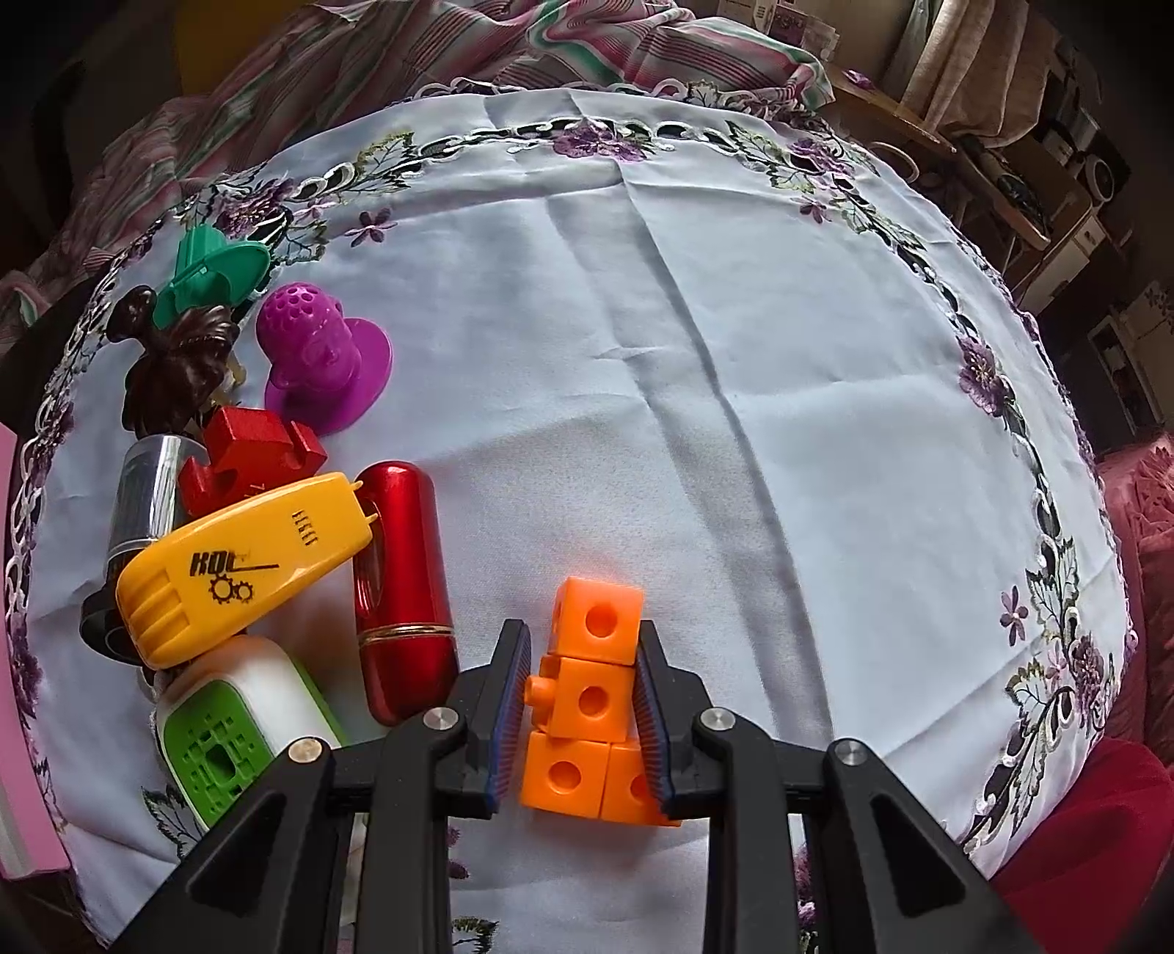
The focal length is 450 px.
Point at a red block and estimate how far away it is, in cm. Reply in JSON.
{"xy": [258, 452], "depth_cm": 10.0}
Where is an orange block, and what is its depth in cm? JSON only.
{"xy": [596, 617], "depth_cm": 11.1}
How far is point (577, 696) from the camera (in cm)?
10.0
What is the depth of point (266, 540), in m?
0.08
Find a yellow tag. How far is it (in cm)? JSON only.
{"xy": [205, 581], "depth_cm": 7.1}
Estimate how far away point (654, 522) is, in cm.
13.9
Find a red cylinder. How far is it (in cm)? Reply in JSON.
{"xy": [401, 594], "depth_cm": 10.3}
